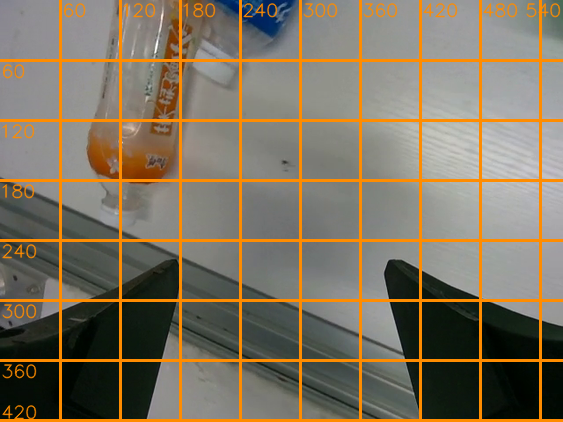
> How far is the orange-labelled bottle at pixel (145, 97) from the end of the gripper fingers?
Roughly 7.1 inches.
